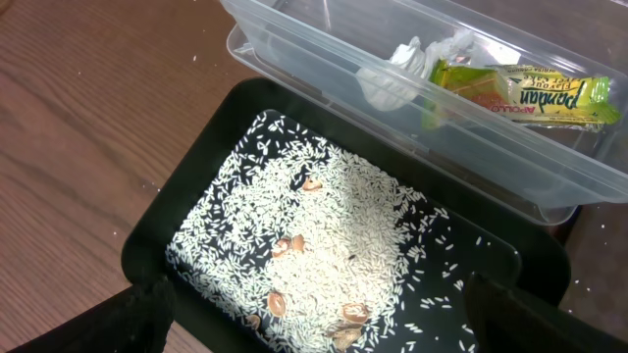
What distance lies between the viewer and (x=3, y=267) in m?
0.297

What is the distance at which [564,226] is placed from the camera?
0.778 feet

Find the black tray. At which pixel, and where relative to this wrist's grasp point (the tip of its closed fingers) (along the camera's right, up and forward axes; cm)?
(196, 166), offset (-9.8, 4.3, 16.7)

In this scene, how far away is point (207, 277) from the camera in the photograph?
0.870 feet

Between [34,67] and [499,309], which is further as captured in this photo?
[34,67]

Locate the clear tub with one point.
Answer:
[324, 59]

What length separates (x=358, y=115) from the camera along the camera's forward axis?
0.890 feet

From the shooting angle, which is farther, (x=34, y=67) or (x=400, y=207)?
(x=34, y=67)

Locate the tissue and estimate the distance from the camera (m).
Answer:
(392, 81), 0.188 m

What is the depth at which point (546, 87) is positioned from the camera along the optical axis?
0.245 metres

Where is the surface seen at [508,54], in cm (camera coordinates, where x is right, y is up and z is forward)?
(16.5, 10.6, 27.1)

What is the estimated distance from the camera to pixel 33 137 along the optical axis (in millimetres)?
326

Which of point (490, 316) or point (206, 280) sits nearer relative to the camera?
point (490, 316)

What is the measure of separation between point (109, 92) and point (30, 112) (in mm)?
91

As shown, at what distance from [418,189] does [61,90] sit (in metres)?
0.375

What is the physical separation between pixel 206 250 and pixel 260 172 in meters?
0.081

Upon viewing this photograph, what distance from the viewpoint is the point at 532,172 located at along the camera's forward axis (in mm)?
192

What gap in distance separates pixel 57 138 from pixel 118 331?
0.341 m

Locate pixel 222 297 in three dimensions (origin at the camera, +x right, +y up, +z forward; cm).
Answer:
(-7.7, -9.8, 25.9)

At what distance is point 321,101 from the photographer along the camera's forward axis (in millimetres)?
282
